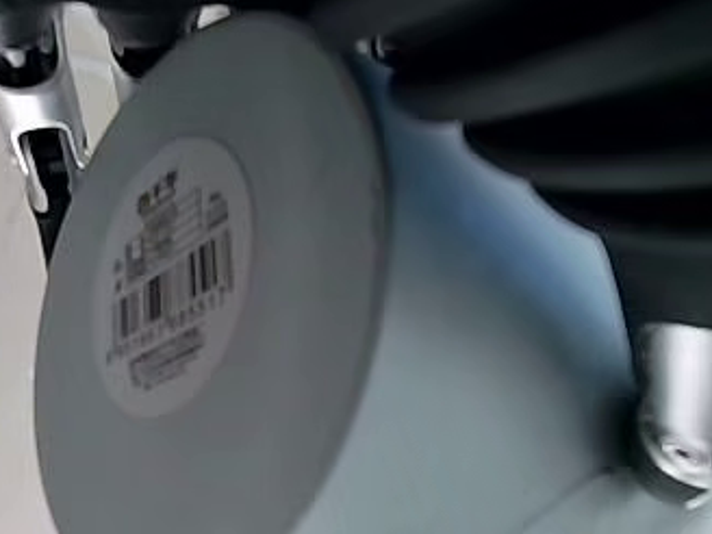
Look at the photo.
**Question:** What's the camera depth reading for point (500, 532)?
**Answer:** 8.9 centimetres

**Question:** How much further away from here is point (639, 413) than point (415, 459)?
**Answer:** 2.4 centimetres

**Question:** please estimate depth for point (676, 350)
**Answer:** 8.3 centimetres

**Question:** Is distance camera to point (120, 478) smaller than 4 centimetres?
**Answer:** No

**Question:** What distance separates point (465, 198) from the camera?
**Answer:** 7.9 centimetres

**Question:** What's the range from the camera to point (276, 389)?
**Answer:** 7.1 centimetres

